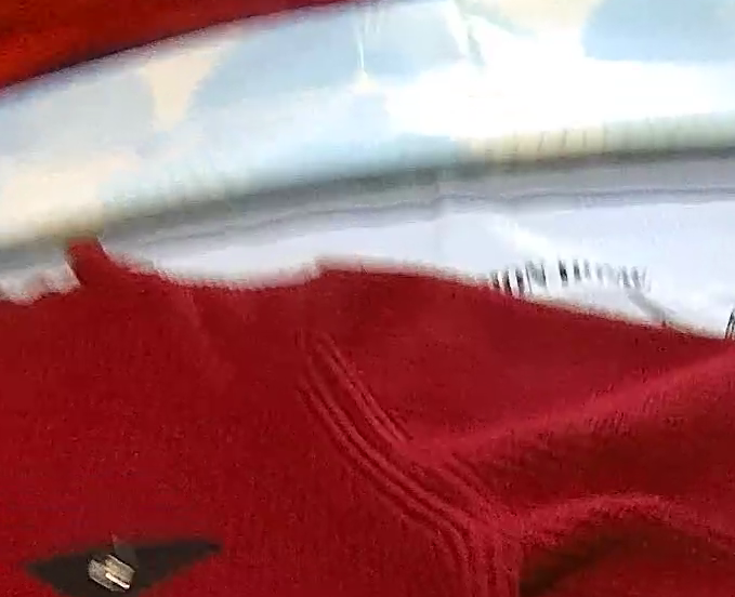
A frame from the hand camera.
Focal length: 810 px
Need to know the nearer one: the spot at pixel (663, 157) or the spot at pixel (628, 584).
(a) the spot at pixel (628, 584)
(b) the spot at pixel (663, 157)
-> (a)
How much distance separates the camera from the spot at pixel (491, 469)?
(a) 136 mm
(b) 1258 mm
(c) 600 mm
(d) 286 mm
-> (d)
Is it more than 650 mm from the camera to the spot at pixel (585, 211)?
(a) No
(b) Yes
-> (a)
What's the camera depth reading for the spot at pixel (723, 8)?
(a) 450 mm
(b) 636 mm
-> (b)
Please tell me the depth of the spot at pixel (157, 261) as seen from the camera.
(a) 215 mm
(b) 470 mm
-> (b)
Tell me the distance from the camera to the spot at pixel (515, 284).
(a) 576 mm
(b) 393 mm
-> (b)
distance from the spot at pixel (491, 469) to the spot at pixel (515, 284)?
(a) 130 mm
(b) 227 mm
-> (a)
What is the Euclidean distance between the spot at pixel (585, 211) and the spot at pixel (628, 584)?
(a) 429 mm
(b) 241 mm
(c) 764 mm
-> (b)
